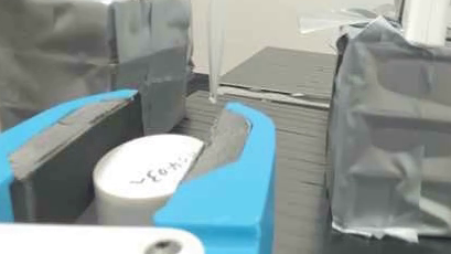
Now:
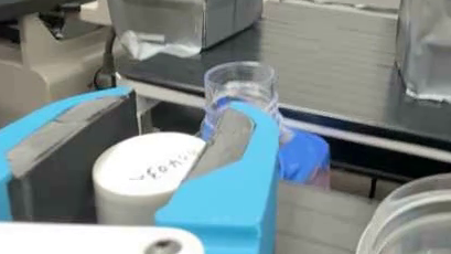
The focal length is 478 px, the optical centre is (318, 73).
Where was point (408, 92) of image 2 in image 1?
[334, 225]
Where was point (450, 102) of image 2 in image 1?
[379, 237]
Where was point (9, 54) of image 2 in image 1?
out of view
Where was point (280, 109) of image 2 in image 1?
out of view
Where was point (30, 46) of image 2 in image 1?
out of view
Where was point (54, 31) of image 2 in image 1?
out of view
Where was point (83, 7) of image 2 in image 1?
out of view
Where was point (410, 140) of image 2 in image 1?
out of view
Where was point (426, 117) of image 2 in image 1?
out of view
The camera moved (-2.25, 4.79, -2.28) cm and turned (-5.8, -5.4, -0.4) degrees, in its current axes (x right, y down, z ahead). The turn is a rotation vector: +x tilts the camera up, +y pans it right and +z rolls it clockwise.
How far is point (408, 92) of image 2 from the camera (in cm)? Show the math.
In image 1: (334, 225)
Lens distortion: small
Corrected for the turn = (334, 225) rotated by (5.8, 5.4, 0.4) degrees = (378, 174)
Disparity in y = 174 - 92 = 82 px
Pixels from centre = 174 - 73 = 101 px
Depth = (focal length * move down - pixels from centre * move ahead) / disparity = (478 * 4.79 - 101 * (-2.28)) / 82 = (2289.62 - (-230.28)) / 82 = 2519.9 / 82 = 30.7 cm
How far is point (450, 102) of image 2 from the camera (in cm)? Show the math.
In image 1: (379, 237)
Lens distortion: small
Corrected for the turn = (379, 237) rotated by (5.8, 5.4, 0.4) degrees = (422, 187)
Disparity in y = 187 - 102 = 85 px
Pixels from centre = 187 - 73 = 114 px
Depth = (focal length * move down - pixels from centre * move ahead) / disparity = (478 * 4.79 - 114 * (-2.28)) / 85 = (2289.62 - (-259.92)) / 85 = 2549.54 / 85 = 30.0 cm
